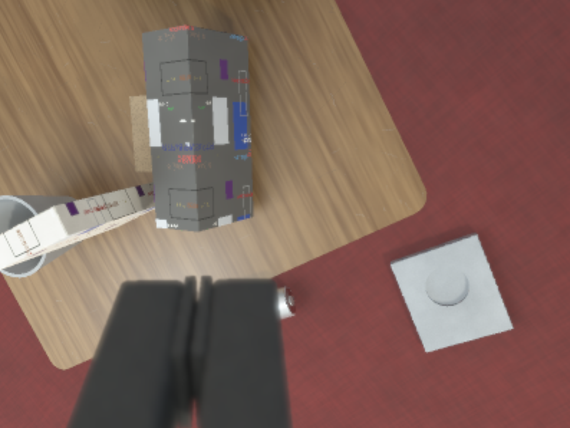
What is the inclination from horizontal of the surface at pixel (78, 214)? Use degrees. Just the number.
90

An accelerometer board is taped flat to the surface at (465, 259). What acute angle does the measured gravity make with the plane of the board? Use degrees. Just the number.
90

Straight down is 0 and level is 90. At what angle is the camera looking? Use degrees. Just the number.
16

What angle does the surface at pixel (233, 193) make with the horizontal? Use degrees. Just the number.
71

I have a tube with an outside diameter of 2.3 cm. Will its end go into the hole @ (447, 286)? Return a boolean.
true

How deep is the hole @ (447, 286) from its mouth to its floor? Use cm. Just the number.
0.4

